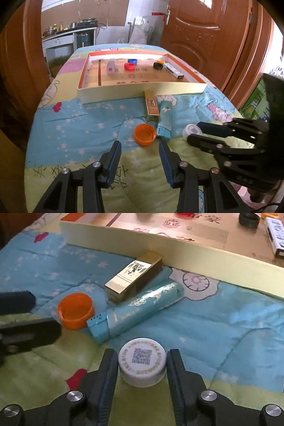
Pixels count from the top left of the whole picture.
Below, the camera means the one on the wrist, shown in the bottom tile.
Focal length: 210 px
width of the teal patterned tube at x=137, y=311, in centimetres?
2.0 cm
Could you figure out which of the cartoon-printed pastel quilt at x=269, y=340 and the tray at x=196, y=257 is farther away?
the tray
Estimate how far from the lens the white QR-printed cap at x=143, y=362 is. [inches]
4.7 in
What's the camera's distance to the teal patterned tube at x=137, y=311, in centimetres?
16.1 cm
